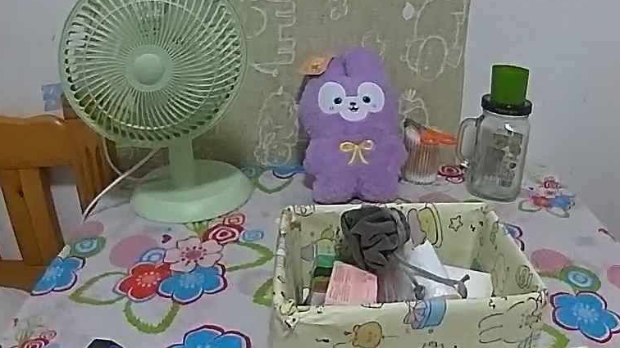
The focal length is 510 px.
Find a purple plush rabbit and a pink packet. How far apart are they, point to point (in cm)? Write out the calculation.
Purple plush rabbit: pixel (352, 126), depth ≈ 66.4 cm
Pink packet: pixel (352, 282), depth ≈ 40.0 cm
Difference in the image plane ≈ 16.4 cm
Depth difference = 66.4 − 40.0 = 26.4 cm
Distance = √(difference in the image plane² + depth difference²) = √(16.4² + 26.4²) = 31.1 cm
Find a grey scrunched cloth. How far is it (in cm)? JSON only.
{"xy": [372, 235], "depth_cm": 41.1}
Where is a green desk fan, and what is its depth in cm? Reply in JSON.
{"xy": [161, 85], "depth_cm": 51.0}
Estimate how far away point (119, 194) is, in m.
0.69
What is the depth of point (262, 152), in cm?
79.5
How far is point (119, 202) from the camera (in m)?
0.67
